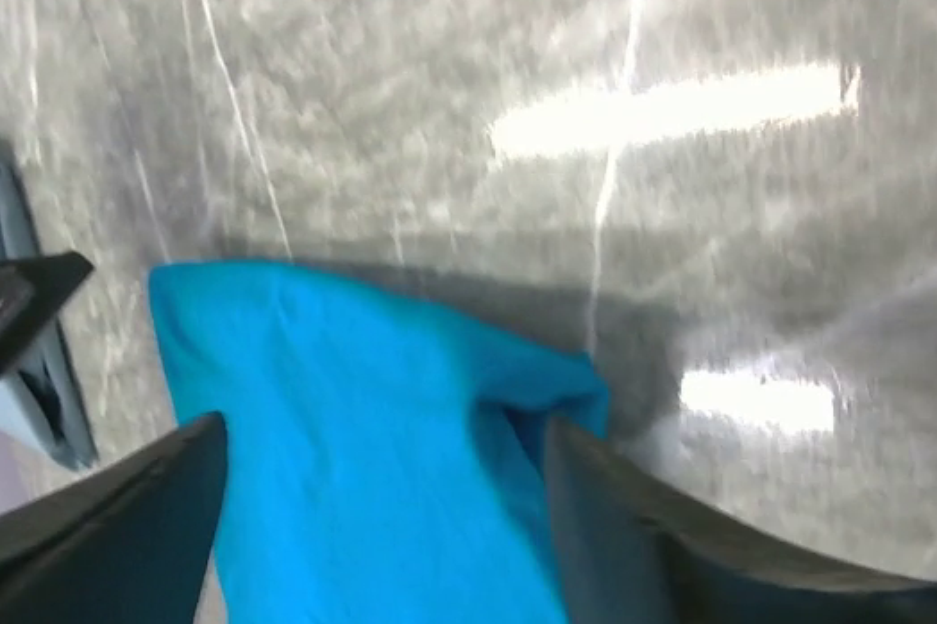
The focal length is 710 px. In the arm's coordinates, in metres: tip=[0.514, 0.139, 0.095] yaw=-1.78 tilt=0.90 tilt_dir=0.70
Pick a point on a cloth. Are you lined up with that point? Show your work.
Cloth: at (387, 564)
Where the gripper would land if it went straight down: (493, 378)
Offset right in the image ≈ -0.055 m
Offset up in the image ≈ -0.094 m
Image right, in the arm's axes = (cos(yaw), sin(yaw)) = (cos(-1.78), sin(-1.78)) = (-0.208, -0.978)
Image up, in the arm's axes = (-sin(yaw), cos(yaw)) = (0.978, -0.208)
Move = offset right · image right + offset up · image up = -0.055 · (-0.208, -0.978) + (-0.094) · (0.978, -0.208) = (-0.080, 0.073) m
Goal = tip + move = (0.514, 0.139) + (-0.080, 0.073) = (0.434, 0.212) m
Distance to move = √((-0.080)² + 0.073²) = 0.108 m
Lined up (within 0.02 m)? 0.108 ≥ 0.02, so no
